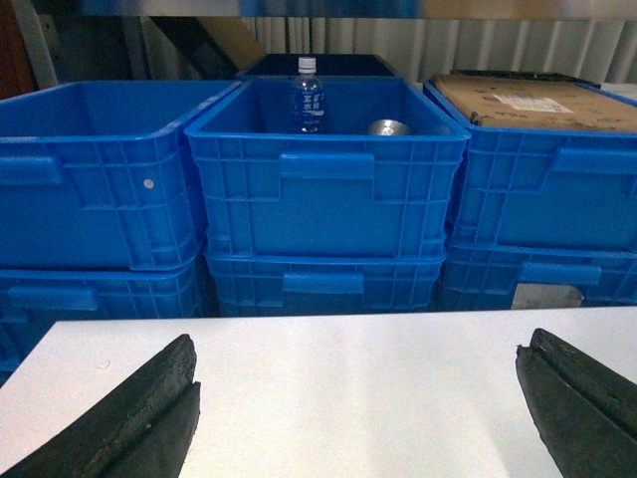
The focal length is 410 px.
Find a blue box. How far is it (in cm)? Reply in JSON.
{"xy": [341, 193], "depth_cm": 46.7}
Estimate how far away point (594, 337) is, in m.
0.471
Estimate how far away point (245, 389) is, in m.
0.403
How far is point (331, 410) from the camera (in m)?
0.382
